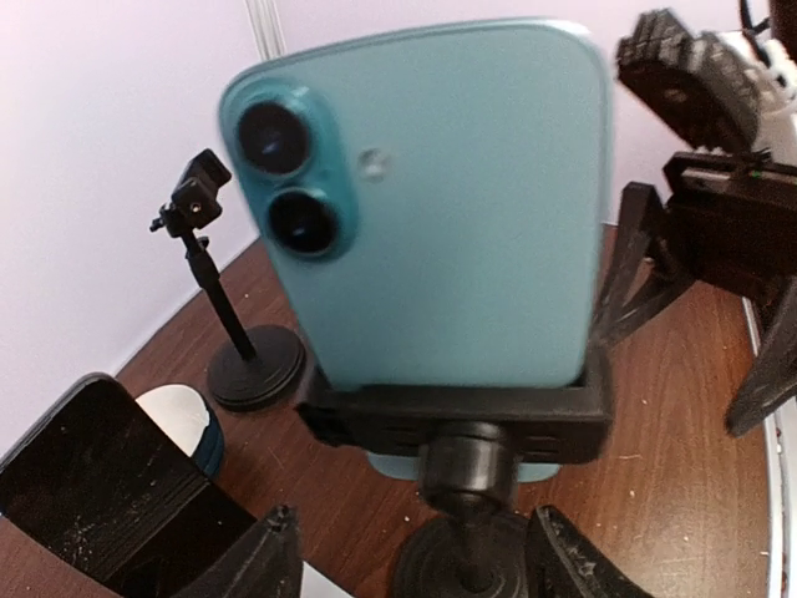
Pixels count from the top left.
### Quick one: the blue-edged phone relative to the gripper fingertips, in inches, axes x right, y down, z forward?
(0.0, -3.0, -1.0)

